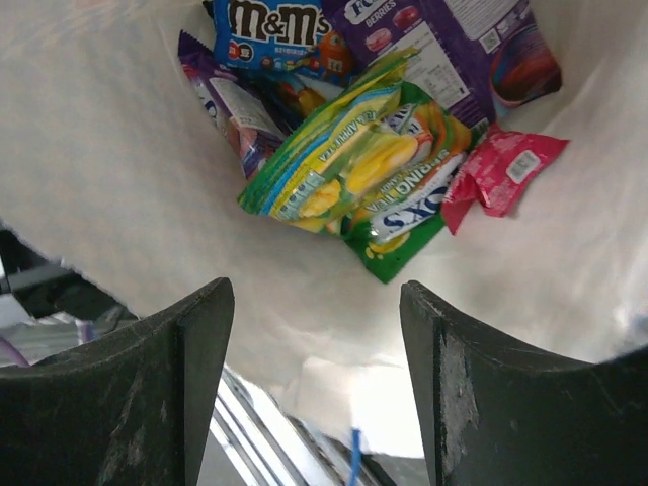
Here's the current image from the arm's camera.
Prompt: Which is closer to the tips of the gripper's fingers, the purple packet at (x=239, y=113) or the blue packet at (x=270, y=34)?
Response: the purple packet

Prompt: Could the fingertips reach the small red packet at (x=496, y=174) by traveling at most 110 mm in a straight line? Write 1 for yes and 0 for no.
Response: 0

